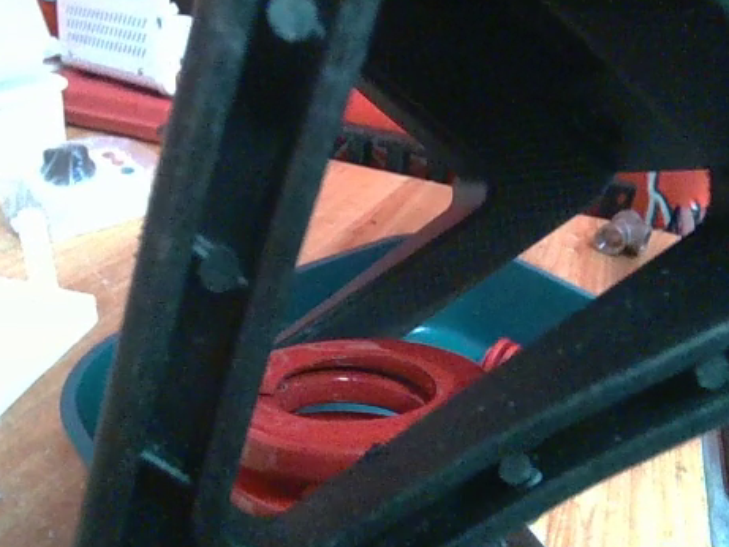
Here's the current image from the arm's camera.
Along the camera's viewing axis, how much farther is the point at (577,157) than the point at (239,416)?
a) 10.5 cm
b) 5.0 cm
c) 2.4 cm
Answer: b
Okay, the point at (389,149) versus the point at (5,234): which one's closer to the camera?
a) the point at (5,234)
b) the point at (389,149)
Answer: a
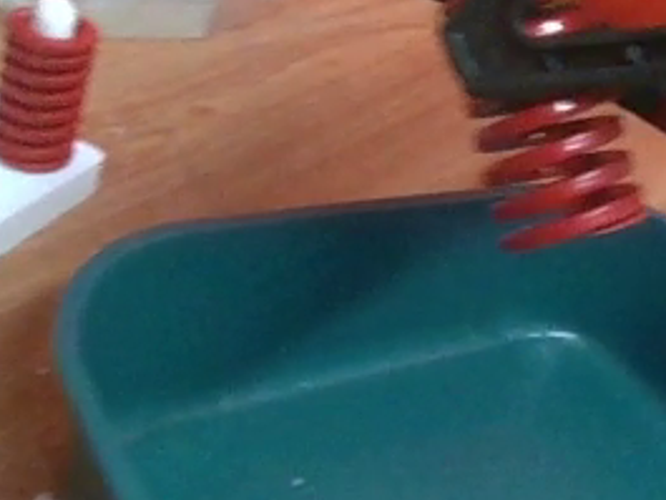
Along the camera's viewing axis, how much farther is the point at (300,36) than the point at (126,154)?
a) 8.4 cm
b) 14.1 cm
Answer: b
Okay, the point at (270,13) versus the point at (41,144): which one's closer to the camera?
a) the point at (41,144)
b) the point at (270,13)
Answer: a
